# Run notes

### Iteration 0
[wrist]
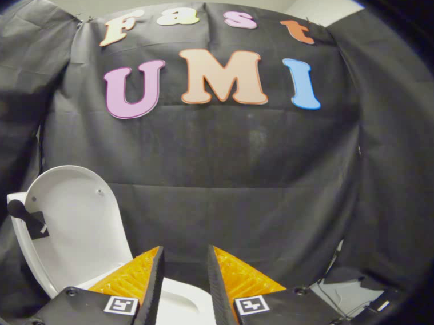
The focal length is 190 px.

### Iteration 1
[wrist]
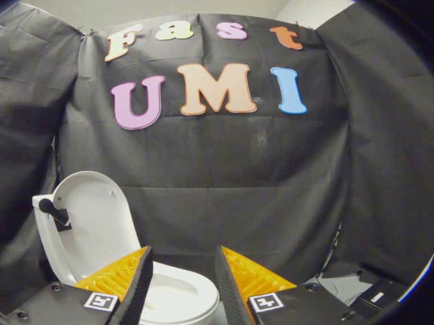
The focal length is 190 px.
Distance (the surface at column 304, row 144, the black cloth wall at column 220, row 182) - 18 inches.
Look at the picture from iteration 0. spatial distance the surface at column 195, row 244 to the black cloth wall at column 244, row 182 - 14 inches.
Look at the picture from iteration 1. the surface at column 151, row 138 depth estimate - 32 inches.
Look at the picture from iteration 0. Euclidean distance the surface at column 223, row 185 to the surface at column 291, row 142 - 13 inches.
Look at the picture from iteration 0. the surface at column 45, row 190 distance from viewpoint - 12 inches.
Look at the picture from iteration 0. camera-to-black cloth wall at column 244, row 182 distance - 28 inches.
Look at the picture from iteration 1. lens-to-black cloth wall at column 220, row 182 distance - 32 inches.
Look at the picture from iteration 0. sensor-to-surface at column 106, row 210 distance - 20 inches.
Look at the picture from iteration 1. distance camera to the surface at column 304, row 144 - 33 inches.
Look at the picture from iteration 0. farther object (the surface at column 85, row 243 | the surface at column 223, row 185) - The surface at column 223, row 185.
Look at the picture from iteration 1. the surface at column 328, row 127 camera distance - 33 inches.
